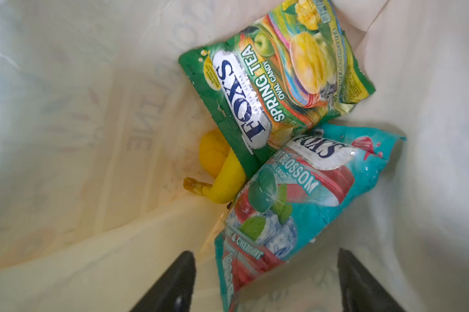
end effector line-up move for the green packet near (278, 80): 1.5 cm to the right, 4.7 cm up
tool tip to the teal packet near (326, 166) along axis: 6.4 cm
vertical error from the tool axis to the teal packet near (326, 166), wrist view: 0.5 cm up
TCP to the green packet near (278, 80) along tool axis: 12.7 cm
